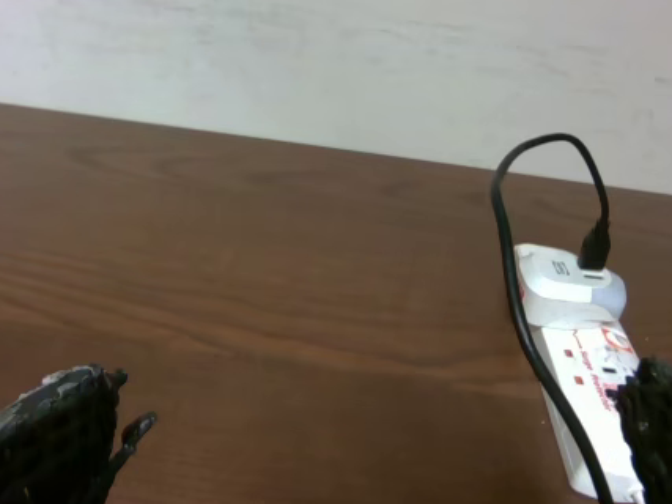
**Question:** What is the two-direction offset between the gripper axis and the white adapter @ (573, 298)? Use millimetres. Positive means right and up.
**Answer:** +138, -110

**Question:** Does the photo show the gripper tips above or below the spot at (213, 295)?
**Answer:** below

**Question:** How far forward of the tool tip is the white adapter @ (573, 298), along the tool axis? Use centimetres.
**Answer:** 21.2

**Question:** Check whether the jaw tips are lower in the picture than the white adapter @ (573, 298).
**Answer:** yes

